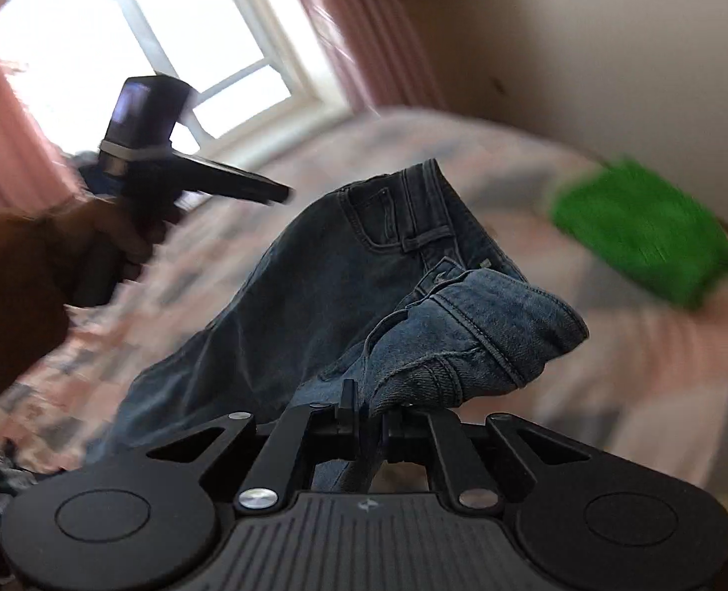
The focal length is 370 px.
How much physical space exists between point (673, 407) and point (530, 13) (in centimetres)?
182.5

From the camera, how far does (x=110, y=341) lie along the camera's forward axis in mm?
943

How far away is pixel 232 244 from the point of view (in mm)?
1019

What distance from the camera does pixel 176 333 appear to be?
0.81 m

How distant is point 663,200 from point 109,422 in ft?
3.87

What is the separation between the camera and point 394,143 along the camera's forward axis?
1.05 meters

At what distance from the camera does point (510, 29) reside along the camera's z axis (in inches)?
56.98

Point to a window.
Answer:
(199, 44)

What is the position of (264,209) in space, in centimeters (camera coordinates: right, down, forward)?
(-30.5, -26.5, 109.9)

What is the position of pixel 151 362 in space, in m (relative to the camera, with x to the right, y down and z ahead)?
(-0.506, 0.158, 0.770)

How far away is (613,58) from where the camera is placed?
101.6 centimetres

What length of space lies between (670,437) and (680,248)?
0.25 metres

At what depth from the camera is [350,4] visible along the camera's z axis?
1.39 meters

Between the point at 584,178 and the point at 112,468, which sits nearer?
the point at 112,468

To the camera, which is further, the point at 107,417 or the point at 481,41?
the point at 481,41

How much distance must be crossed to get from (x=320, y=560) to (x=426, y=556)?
1.5cm

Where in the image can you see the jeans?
[293,287]

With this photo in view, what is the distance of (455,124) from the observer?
98.8 centimetres

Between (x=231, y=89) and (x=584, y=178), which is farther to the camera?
(x=231, y=89)
